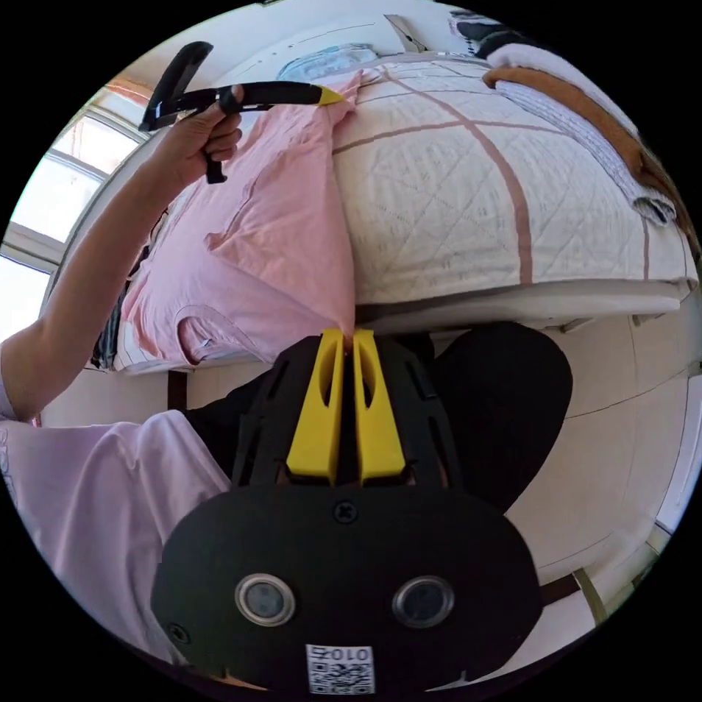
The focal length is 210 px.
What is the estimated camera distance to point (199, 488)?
0.460 feet

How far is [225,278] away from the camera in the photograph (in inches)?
7.18

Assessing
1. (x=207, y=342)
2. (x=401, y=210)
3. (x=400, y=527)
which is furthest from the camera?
(x=207, y=342)

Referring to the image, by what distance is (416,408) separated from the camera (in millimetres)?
75

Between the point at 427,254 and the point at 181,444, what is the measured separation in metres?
0.305

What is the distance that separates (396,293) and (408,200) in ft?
0.230

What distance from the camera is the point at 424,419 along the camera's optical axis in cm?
7.1

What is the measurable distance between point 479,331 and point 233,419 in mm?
291

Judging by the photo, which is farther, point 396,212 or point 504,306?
point 504,306

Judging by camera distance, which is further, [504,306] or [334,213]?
[504,306]

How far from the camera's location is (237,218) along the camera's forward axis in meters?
0.173

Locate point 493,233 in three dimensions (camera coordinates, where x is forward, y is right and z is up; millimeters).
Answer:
(108, 97, 81)

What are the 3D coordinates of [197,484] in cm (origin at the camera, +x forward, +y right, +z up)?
(14.3, -15.2, -12.9)

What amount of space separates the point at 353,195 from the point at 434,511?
0.598 ft

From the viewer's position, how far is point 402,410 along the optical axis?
7.4 centimetres

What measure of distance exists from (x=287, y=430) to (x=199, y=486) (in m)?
0.179

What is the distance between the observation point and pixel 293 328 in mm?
195

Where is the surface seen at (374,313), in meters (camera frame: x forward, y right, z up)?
(0.185, 0.021, 0.035)

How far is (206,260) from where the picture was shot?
19.1 centimetres

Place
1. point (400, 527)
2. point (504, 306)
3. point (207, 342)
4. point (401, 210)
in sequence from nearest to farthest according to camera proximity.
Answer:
point (400, 527) → point (401, 210) → point (504, 306) → point (207, 342)

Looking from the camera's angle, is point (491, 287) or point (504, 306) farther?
point (504, 306)

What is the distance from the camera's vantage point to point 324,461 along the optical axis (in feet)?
0.196
